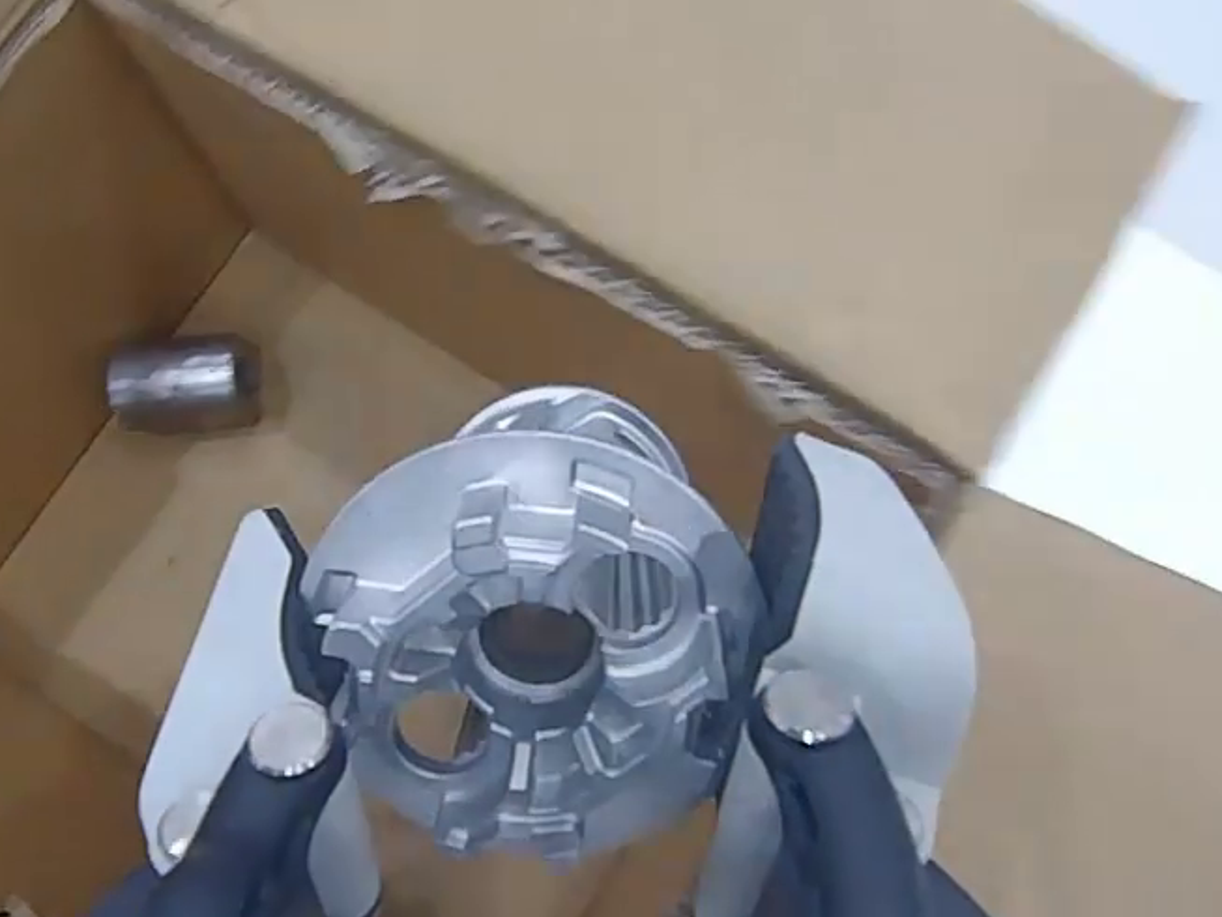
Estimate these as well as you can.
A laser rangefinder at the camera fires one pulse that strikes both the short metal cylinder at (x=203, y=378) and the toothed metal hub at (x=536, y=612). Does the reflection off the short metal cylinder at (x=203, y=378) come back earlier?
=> No.
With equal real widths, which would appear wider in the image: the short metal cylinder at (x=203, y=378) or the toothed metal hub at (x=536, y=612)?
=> The toothed metal hub.
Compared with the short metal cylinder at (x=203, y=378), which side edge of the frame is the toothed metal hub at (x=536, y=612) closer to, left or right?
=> Right.
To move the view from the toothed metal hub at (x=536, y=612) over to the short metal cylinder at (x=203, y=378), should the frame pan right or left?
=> Left.
